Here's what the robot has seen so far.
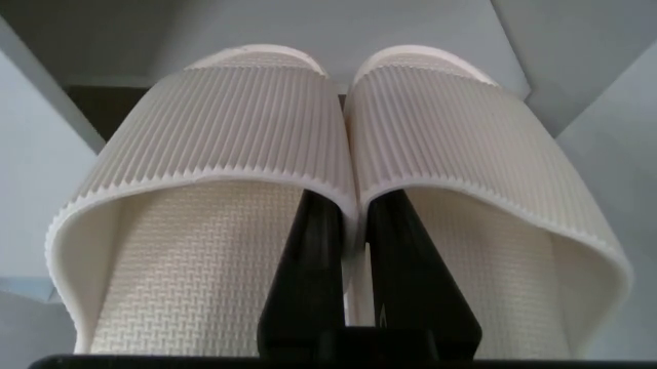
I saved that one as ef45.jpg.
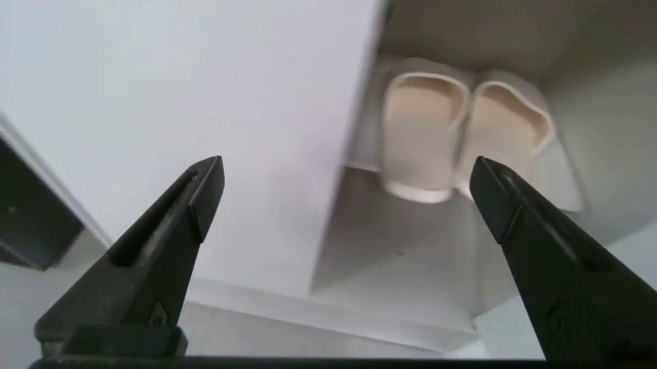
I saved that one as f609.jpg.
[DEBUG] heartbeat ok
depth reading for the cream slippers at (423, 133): 373 millimeters
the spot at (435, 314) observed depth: 530 millimeters
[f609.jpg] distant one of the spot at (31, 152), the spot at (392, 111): the spot at (392, 111)
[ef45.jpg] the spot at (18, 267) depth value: 263 millimeters
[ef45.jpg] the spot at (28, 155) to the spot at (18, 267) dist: 149 millimeters
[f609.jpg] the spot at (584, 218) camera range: 361 millimeters
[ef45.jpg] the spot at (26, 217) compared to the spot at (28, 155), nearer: the spot at (28, 155)
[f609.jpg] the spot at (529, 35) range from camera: 441 millimeters
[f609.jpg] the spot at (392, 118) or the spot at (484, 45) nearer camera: the spot at (392, 118)
